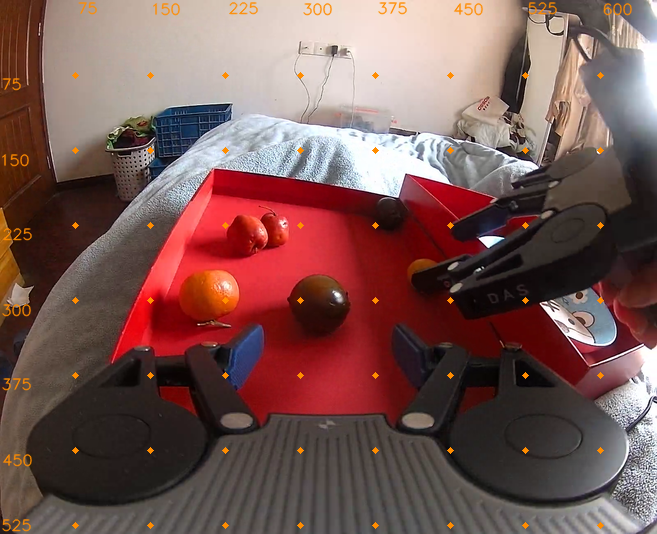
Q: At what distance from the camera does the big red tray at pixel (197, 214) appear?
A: Roughly 28.9 centimeters.
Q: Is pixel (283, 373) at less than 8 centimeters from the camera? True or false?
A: False.
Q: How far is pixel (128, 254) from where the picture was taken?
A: Roughly 30.9 centimeters.
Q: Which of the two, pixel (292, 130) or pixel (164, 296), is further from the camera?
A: Pixel (292, 130).
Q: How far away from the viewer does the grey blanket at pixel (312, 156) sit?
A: Roughly 43.6 centimeters.
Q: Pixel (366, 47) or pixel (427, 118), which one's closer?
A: Pixel (366, 47).
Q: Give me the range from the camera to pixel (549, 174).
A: Roughly 17.1 centimeters.
